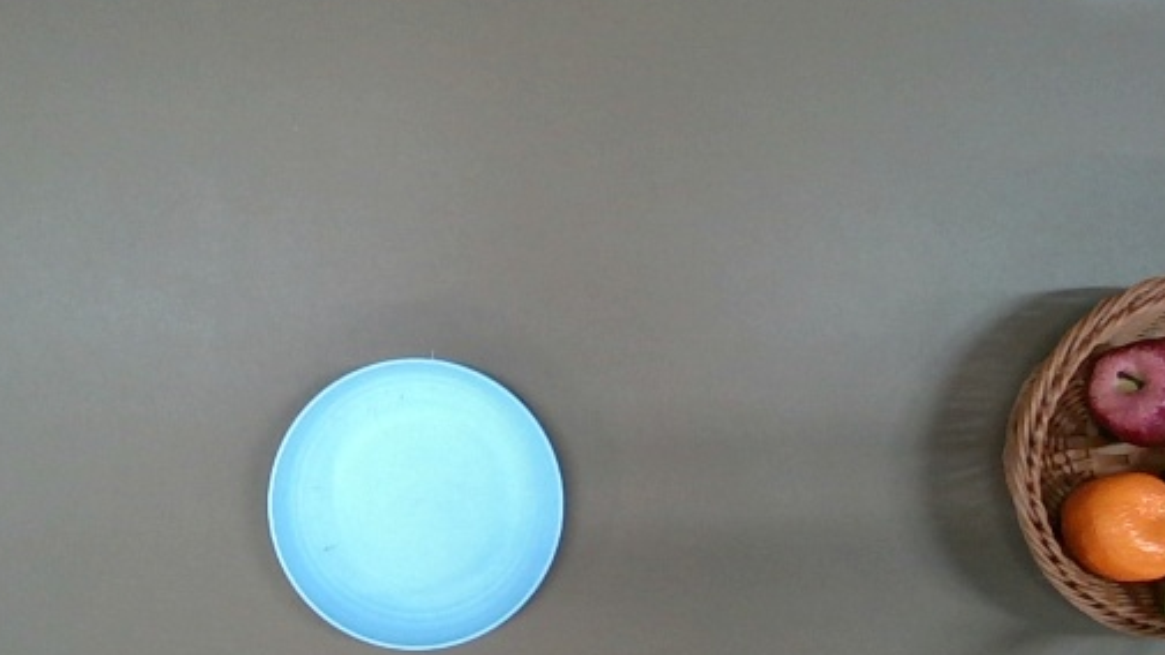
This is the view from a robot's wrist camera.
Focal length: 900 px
Q: in the frame, does the blue plate at pixel (414, 487) sit left or right of the apple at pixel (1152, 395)?
A: left
Q: Determine whether the basket at pixel (1060, 448) must move left or right to become horizontally centred in the image.
A: left
Q: Does the blue plate at pixel (414, 487) measure under 340 mm across? Reply YES or NO.
A: YES.
